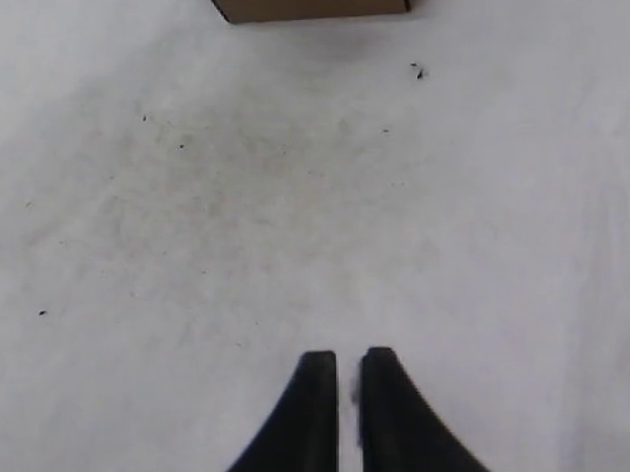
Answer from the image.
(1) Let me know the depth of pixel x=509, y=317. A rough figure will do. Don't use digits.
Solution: Thirty centimetres.
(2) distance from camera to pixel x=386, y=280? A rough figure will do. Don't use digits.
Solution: Thirty-four centimetres.
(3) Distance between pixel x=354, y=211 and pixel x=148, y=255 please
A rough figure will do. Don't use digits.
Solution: Fourteen centimetres.
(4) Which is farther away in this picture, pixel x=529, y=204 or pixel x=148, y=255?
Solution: Pixel x=148, y=255.
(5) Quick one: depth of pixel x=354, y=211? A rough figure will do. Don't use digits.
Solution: Thirty-six centimetres.
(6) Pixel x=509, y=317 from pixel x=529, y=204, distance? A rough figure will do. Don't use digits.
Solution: Six centimetres.
